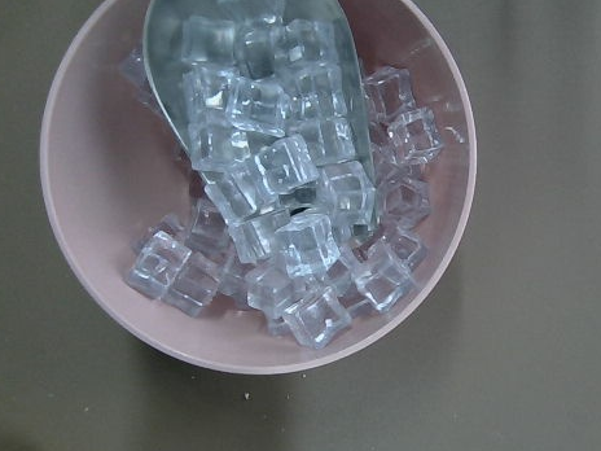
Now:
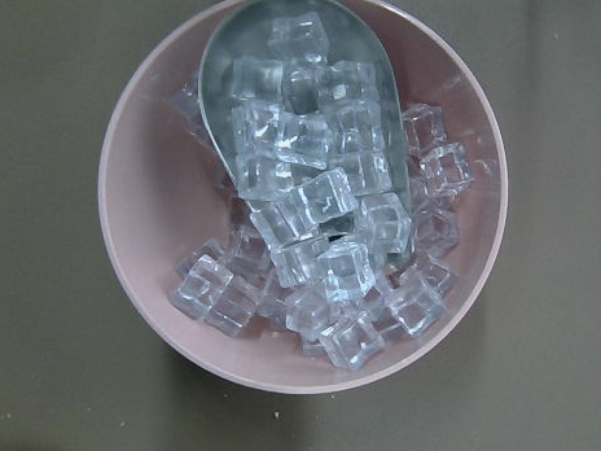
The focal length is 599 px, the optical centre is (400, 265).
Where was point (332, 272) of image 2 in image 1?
[293, 246]
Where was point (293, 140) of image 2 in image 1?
[246, 106]
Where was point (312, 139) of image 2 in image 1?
[267, 104]
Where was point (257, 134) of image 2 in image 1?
[210, 100]
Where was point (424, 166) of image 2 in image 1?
[391, 133]
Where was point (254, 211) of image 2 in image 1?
[209, 183]
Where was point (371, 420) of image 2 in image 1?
[344, 399]
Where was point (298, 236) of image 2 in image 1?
[256, 209]
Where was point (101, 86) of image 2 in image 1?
[51, 55]
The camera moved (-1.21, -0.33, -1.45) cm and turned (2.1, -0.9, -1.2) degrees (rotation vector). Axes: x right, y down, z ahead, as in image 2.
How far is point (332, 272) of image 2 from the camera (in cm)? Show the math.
Match in image 1: (293, 246)
Lens distortion: small
Without the rotation = (293, 246) rotated by (-2.1, 0.9, 1.2) degrees = (303, 266)
Shift in x = 303 - 332 = -29 px
Pixels from centre = 303 - 400 = -97 px
Depth = (focal length · move right - pixels from centre · move ahead) / shift = (599 · (-1.21) - (-97) · (-1.45)) / (-29) = (-724.79 - 140.65) / (-29) = -865.44 / (-29) = 29.8 cm
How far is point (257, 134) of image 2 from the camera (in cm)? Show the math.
Match in image 1: (210, 100)
Lens distortion: small
Without the rotation = (210, 100) rotated by (-2.1, 0.9, 1.2) degrees = (225, 120)
Shift in x = 225 - 257 = -32 px
Pixels from centre = 225 - 400 = -175 px
Depth = (focal length · move right - pixels from centre · move ahead) / shift = (599 · (-1.21) - (-175) · (-1.45)) / (-32) = (-724.79 - 253.75) / (-32) = -978.54 / (-32) = 30.6 cm
